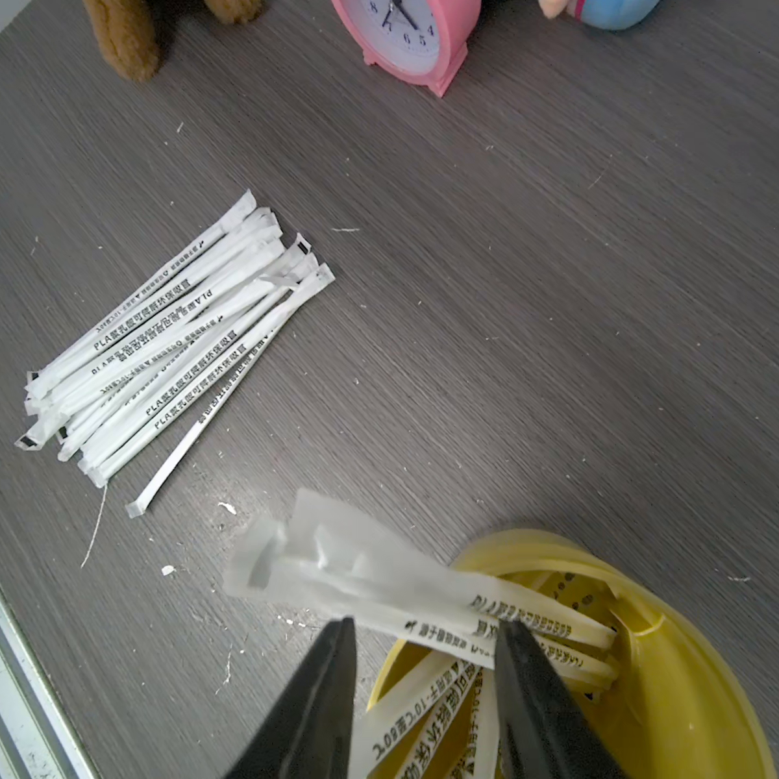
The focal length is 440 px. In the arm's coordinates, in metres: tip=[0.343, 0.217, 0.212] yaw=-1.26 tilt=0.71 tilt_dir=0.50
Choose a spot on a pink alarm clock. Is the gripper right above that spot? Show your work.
Pink alarm clock: pixel (410, 36)
Where the gripper would land: (483, 549)
Offset right in the picture ≈ -0.042 m
Offset up in the picture ≈ 0.327 m
Picture right, in the arm's axes = (cos(yaw), sin(yaw)) = (cos(-1.26), sin(-1.26)) = (0.306, -0.952)
Picture up, in the arm's axes = (-sin(yaw), cos(yaw)) = (0.952, 0.306)
Move = offset right * picture right + offset up * picture up = -0.042 * (0.306, -0.952) + 0.327 * (0.952, 0.306) = (0.298, 0.140) m
New position = tip + move = (0.343, 0.217) + (0.298, 0.140) = (0.641, 0.357) m
Distance to move = sqrt(0.298^2 + 0.140^2) = 0.329 m
Lined up (within 0.02 m)? 0.329 >= 0.02, so no
